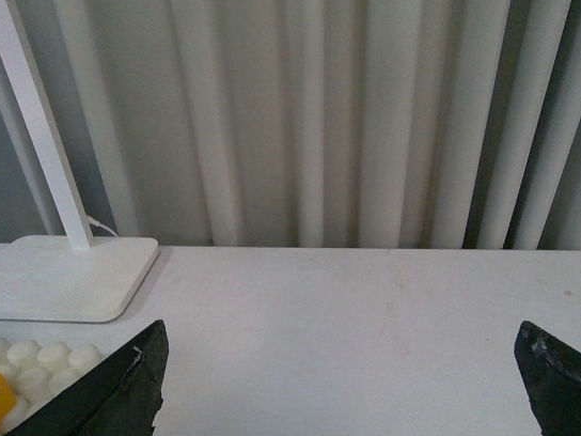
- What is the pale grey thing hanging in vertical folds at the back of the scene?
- It is a curtain.
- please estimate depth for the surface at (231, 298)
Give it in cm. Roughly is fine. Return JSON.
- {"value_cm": 50}
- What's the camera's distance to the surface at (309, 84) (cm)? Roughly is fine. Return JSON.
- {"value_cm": 53}
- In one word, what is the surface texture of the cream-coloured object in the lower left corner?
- Bumpy
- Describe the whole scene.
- A mostly bare white table stands in front of a pale grey curtain, with a white stand that has a flat base and a slanting post at the left. In the lower left corner is a bumpy cream-coloured object with a bit of orange beside it. Two dark gripper fingers reach in from the bottom left and right edges.
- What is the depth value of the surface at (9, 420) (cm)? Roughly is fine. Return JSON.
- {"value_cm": 33}
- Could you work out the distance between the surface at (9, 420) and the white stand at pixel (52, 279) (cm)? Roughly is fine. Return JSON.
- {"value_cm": 21}
